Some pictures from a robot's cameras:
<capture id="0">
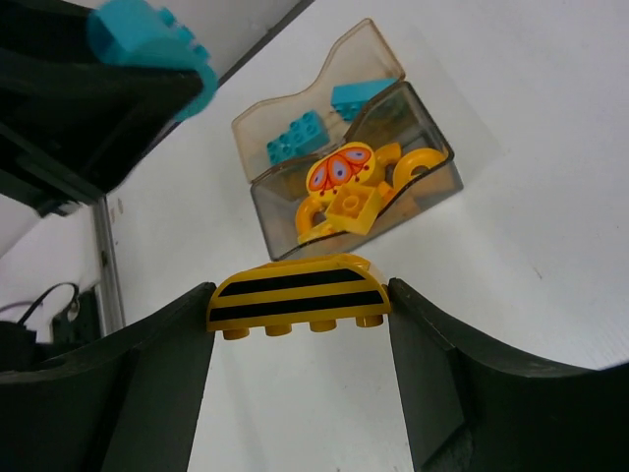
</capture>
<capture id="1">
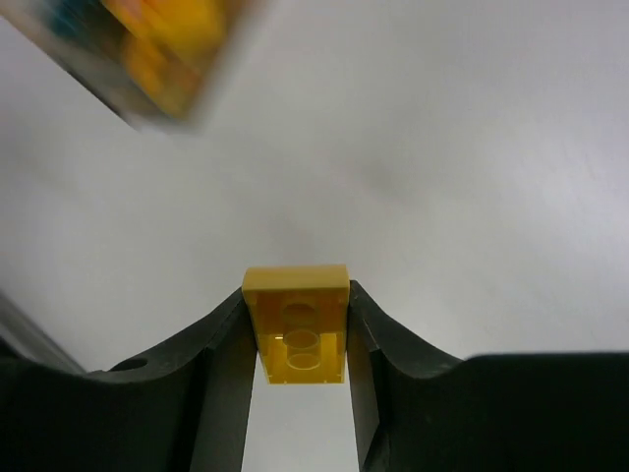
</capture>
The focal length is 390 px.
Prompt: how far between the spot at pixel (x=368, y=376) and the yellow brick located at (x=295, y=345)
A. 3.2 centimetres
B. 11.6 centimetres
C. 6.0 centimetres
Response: C

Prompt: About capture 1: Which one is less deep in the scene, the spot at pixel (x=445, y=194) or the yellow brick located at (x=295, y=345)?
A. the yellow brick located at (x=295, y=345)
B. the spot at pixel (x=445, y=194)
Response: A

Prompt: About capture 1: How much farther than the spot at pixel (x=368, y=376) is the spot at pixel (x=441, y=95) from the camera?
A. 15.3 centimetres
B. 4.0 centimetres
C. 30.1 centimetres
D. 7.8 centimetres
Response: A

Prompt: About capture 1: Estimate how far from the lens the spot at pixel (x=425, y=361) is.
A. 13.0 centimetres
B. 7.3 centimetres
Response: B

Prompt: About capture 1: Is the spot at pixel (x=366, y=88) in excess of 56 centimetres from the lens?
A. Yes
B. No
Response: B

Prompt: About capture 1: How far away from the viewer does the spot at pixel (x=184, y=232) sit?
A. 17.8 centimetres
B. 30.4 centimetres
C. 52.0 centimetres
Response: B

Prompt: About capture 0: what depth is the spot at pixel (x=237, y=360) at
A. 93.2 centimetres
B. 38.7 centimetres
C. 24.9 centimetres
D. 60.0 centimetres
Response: B

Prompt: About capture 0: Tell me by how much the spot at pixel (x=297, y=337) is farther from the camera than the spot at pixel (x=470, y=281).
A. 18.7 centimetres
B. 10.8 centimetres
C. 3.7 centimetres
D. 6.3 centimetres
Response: D

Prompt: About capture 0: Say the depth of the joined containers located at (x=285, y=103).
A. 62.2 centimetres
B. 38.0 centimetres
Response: B

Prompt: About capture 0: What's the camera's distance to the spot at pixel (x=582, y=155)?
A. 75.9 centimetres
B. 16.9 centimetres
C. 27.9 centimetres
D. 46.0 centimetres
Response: C

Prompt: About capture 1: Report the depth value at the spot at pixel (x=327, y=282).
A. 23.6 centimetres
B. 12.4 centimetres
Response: B

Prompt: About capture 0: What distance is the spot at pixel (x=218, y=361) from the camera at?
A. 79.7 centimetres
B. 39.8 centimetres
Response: B

